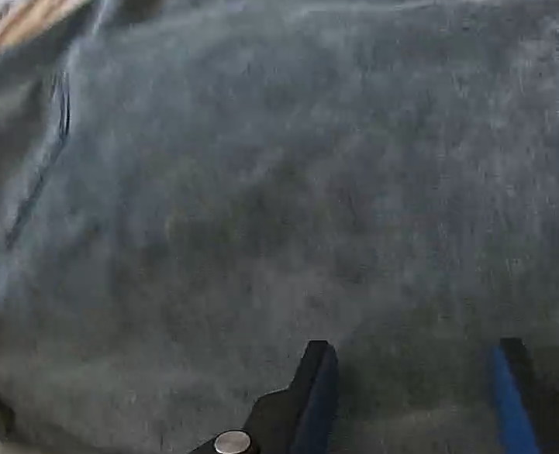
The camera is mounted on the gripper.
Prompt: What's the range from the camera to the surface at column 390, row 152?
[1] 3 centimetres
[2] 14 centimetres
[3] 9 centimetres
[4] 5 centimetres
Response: 2

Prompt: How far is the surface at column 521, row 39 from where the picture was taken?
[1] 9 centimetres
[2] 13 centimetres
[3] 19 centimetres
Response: 2

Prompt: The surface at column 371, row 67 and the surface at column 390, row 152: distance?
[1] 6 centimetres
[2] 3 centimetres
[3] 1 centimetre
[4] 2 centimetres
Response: 2

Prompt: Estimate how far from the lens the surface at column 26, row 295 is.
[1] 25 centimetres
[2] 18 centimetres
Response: 2

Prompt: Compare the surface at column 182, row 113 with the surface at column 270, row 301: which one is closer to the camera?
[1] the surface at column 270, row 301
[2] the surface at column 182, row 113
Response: 1

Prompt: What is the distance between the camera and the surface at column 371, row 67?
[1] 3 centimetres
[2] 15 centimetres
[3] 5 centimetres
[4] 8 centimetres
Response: 2

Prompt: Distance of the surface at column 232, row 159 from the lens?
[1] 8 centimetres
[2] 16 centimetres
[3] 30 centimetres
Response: 2

